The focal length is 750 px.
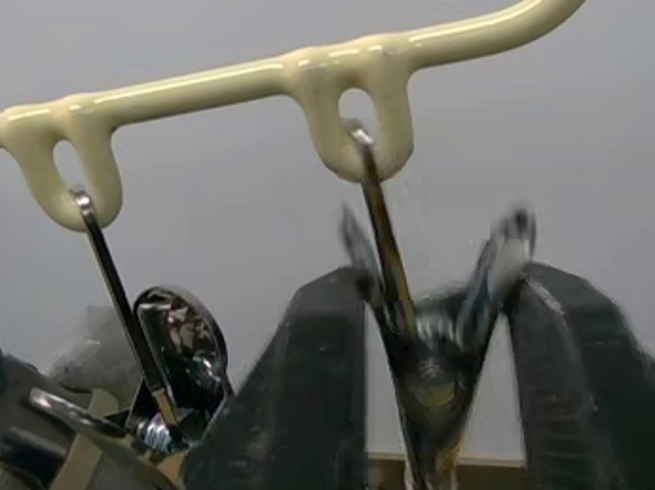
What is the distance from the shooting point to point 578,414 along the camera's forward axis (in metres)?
0.07

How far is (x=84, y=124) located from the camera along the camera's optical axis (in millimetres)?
130

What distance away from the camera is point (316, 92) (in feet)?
0.38

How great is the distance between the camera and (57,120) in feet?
0.43

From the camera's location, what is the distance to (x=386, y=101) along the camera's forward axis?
0.374ft

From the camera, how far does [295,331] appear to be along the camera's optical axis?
0.271ft

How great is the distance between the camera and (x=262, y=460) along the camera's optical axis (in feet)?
0.22

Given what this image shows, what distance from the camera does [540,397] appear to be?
8.4 centimetres

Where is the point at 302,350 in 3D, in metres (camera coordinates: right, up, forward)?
(-0.002, -0.011, 0.079)

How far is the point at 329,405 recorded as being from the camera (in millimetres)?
72

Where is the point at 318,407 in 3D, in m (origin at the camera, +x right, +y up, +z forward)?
(-0.001, -0.015, 0.071)
